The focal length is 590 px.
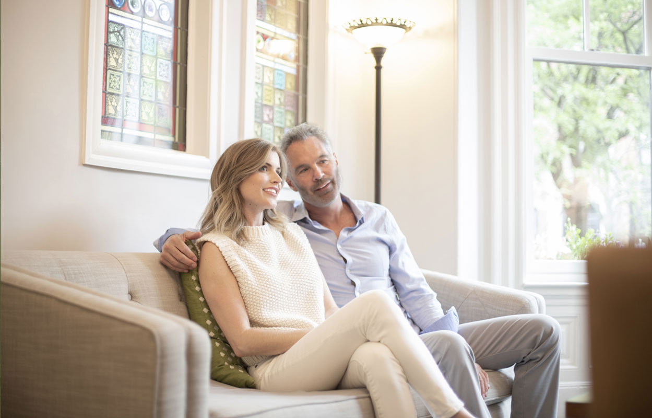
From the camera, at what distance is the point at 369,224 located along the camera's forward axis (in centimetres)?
233

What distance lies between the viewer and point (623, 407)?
0.59 metres

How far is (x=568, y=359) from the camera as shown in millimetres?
3279

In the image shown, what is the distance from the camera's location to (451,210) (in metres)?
3.05

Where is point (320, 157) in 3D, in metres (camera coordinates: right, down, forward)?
(-0.02, -0.20, 2.29)

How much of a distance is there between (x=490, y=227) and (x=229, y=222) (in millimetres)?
1809

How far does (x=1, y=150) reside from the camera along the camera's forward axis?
171 centimetres

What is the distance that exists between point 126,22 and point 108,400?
1.55m

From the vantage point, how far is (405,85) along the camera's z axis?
323 cm

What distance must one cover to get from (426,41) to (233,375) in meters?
2.21

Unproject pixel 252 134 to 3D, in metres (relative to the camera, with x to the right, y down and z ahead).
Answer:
(-0.33, -0.34, 2.68)

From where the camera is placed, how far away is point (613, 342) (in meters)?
0.60

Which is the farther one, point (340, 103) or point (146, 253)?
point (340, 103)

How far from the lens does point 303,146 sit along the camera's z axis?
2.29m

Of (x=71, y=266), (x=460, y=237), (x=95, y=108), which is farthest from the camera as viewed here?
(x=460, y=237)

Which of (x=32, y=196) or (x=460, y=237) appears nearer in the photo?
(x=32, y=196)

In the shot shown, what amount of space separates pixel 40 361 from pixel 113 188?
879 mm

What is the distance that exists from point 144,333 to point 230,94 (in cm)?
164

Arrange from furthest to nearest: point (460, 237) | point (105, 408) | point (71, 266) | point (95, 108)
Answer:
point (460, 237), point (95, 108), point (71, 266), point (105, 408)

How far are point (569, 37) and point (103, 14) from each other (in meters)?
2.65

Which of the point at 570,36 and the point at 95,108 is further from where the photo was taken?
the point at 570,36

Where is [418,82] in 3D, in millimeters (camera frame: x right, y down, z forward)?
(502, -681, 3193)

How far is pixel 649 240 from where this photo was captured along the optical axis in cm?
60
